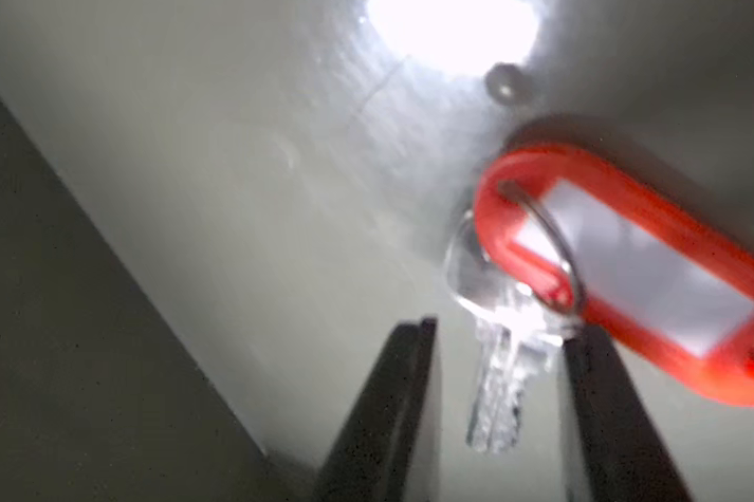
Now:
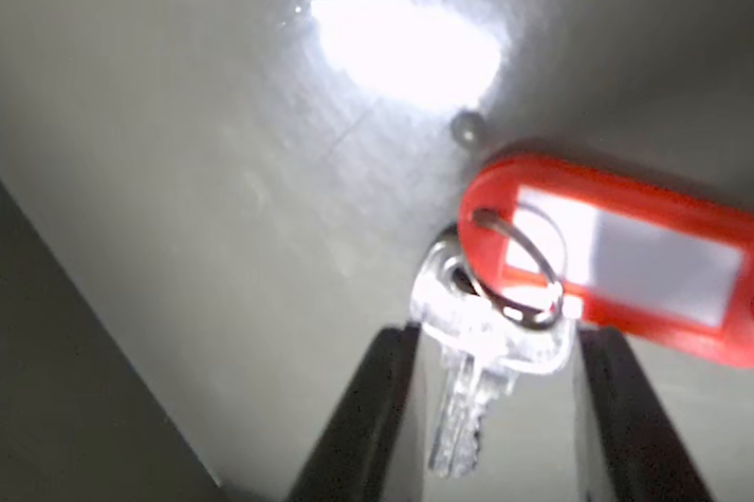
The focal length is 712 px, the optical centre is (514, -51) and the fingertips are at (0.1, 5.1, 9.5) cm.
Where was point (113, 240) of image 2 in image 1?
[148, 203]
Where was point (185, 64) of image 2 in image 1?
[209, 21]
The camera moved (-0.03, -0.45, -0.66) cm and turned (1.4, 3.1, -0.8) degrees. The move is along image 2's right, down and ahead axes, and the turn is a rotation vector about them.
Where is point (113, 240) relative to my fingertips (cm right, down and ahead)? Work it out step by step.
Same point in image 1: (148, 203)
Lens distortion: small
With the camera's turn undone = (148, 203) rotated by (-1.4, -3.1, 0.8) degrees = (90, 225)
Disparity in x = 90 - 113 = -23 px
Pixels from centre = 90 - 514 = -424 px
Depth = (focal length × move right - pixels from centre × move ahead) / disparity = (712 × (-0.03) - (-424) × (-0.66)) / (-23) = (-21.36 - 279.84) / (-23) = -301.2 / (-23) = 13.1 cm
Right of the camera ≈ -7.4 cm
Down from the camera ≈ 5.0 cm
From the fingertips = (right, down, depth) - fingertips = (-7.4, 5.0, 13.1) - (0.1, 5.1, 9.5) = (-7.5, -0.1, 3.6) cm
If I closed now, would that point be between the fingertips? no
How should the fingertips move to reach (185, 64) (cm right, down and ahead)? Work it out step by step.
Same point in image 1: (209, 21)
Lens distortion: small, but non-square pixels can throw off triangulation
Depth by eye ≈ 10.4 cm
Right of the camera = (x - centre x) × depth / focal length = (185 - 514) × 10.4 / 712 = -4.8 cm
Down from the camera = (y - centre y) × depth / focal length = (64 - (-51)) × 10.4 / 712 = 1.7 cm
From the fingertips = (right, down, depth) - fingertips = (-4.8, 1.7, 10.4) - (0.1, 5.1, 9.5) = (-4.9, -3.4, 0.9) cm
If I closed now, would that point be between the fingertips? no
